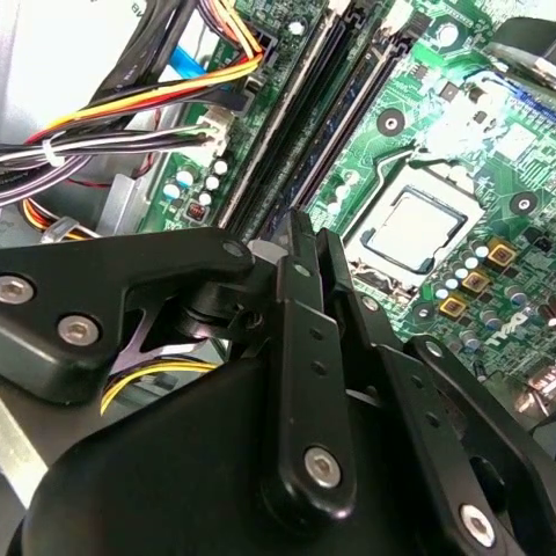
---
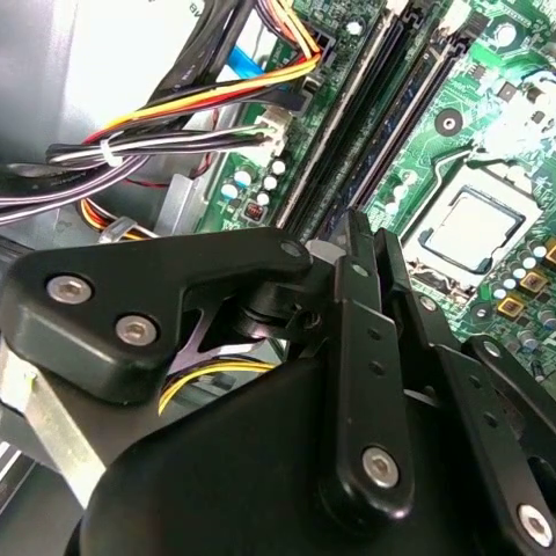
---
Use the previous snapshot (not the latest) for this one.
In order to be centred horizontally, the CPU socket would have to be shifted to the left.
